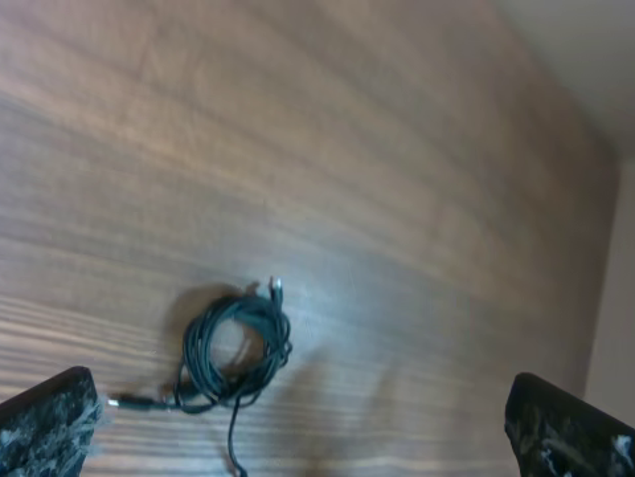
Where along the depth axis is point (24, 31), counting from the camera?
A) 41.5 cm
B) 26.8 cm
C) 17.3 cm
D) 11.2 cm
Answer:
B)
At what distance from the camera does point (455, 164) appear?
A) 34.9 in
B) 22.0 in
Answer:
B)
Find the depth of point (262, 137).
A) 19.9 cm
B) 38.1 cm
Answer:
B)
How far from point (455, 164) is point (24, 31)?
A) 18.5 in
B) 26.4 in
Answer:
A)
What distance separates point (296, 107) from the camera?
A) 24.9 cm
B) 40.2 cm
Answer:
B)
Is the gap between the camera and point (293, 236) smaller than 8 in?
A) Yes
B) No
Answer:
B)
